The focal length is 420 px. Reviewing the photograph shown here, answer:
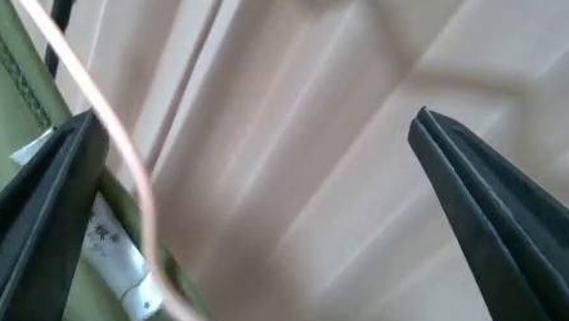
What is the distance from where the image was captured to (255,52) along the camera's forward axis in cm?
59.0

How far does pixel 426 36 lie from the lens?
0.486 metres

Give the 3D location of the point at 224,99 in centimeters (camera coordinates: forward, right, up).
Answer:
(65.3, -9.6, 9.6)

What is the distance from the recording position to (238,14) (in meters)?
0.581

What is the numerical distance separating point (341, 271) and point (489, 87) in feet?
1.168

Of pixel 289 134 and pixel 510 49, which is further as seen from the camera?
pixel 289 134

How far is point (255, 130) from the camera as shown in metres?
0.659

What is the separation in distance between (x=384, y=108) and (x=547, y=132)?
0.559 feet

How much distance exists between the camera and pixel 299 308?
0.768m

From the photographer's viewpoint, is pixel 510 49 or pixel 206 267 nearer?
pixel 510 49

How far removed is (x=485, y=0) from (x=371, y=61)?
13.5 cm

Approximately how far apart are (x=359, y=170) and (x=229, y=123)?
0.713ft

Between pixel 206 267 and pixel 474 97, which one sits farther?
pixel 206 267

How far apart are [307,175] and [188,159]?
23.3 cm

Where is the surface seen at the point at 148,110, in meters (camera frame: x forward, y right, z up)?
(0.712, -0.240, 0.088)

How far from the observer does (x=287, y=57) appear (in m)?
0.584

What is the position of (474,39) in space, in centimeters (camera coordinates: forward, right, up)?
(46.6, 20.1, 13.0)

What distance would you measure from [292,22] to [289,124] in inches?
5.86

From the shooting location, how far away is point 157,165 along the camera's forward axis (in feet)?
2.636

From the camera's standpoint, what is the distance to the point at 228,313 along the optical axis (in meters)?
0.876

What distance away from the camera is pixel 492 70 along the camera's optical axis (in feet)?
1.547
